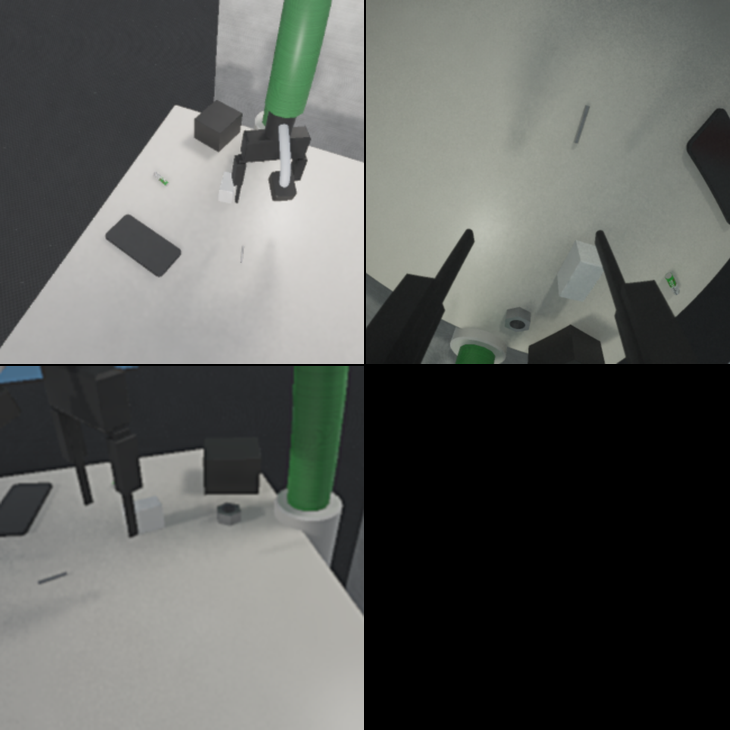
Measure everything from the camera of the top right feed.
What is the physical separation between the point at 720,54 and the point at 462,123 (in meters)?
0.286

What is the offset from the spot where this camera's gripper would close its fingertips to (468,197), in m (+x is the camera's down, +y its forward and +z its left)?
(-0.023, 0.068, 0.071)

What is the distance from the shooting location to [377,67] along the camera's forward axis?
178 millimetres

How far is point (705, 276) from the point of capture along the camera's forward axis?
26.9cm

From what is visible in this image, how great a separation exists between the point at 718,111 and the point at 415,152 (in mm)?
320

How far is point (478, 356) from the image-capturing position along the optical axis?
254 mm

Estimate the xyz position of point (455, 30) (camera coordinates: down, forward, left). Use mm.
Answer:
(-143, 174, 86)

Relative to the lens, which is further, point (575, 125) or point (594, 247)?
point (594, 247)

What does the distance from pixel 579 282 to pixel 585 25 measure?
0.795ft

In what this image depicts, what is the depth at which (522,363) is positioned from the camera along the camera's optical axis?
55.4 centimetres

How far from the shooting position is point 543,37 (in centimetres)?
18.0

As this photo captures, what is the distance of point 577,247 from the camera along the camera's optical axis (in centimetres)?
22.5

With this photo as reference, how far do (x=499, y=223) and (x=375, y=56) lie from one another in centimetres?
23.1

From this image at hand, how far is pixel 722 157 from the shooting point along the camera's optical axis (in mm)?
208

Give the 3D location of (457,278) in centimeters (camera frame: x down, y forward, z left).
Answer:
(12.0, 25.5, 11.2)

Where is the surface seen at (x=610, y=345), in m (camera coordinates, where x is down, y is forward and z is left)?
(0.268, 0.306, -0.103)

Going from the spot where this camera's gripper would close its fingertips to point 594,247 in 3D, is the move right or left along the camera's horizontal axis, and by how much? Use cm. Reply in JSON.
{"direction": "right", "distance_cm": 6.0}

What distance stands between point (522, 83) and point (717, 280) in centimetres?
217.7

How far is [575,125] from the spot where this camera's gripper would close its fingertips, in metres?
0.109

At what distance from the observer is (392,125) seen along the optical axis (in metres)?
0.199

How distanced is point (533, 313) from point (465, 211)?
16.6 cm

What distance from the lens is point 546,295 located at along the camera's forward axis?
26.4cm

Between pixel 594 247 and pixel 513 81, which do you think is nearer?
pixel 513 81
